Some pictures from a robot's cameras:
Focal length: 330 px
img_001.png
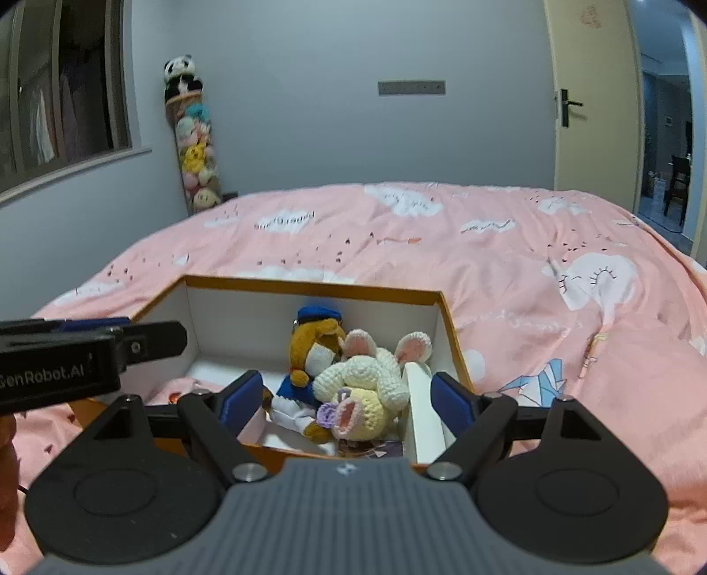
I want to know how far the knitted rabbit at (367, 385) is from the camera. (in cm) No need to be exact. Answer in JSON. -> {"value_cm": 28}
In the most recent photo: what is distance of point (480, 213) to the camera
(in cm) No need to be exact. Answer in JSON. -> {"value_cm": 88}
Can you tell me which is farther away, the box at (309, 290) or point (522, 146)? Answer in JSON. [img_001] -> {"value": "point (522, 146)"}
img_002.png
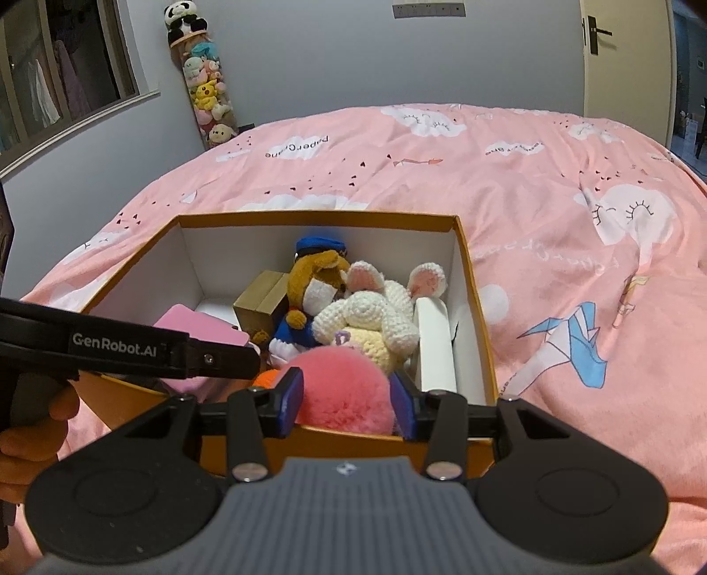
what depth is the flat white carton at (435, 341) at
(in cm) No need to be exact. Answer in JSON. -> {"value_cm": 24}
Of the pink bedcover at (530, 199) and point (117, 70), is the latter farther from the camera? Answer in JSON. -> {"value": true}
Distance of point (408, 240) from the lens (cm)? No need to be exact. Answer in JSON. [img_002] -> {"value_cm": 30}
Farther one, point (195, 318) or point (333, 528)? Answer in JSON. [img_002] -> {"value": "point (195, 318)"}
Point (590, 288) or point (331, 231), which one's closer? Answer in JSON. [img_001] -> {"value": "point (590, 288)"}
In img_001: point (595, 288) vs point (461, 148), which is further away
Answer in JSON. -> {"value": "point (461, 148)"}
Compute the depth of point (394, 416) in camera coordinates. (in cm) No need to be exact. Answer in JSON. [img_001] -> {"value_cm": 27}
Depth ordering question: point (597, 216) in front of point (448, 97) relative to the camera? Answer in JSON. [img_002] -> {"value": true}
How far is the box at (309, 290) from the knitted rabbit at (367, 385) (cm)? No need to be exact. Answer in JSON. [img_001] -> {"value_cm": 12}
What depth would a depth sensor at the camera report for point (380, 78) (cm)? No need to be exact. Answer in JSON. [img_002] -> {"value_cm": 169}
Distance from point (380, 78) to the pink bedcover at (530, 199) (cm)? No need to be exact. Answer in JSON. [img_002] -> {"value_cm": 180}
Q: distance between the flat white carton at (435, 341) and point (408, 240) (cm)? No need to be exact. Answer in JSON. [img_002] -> {"value_cm": 10}
